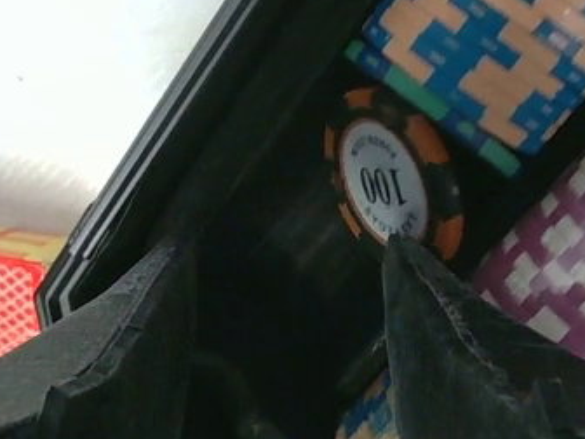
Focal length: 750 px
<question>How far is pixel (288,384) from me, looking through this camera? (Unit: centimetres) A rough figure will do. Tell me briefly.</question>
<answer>16 cm, roughly.</answer>
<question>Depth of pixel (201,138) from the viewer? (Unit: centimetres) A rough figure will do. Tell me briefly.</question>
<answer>Roughly 14 cm.</answer>
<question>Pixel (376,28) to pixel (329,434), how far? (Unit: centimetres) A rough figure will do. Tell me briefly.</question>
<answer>My estimate is 8 cm.</answer>
